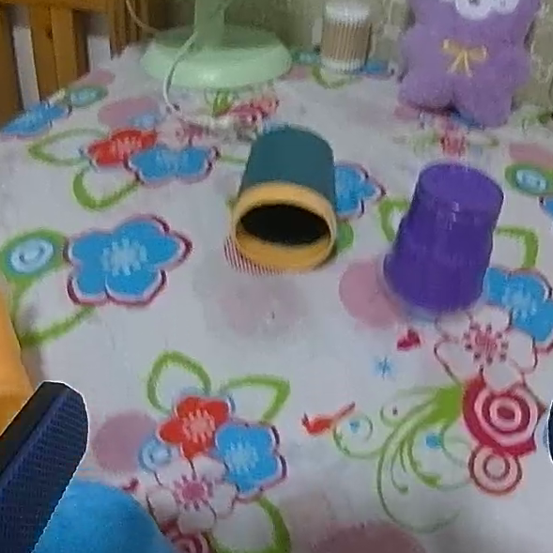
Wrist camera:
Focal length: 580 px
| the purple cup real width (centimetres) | 5.7 |
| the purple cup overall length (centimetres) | 9.3 |
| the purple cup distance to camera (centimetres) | 32.7 |
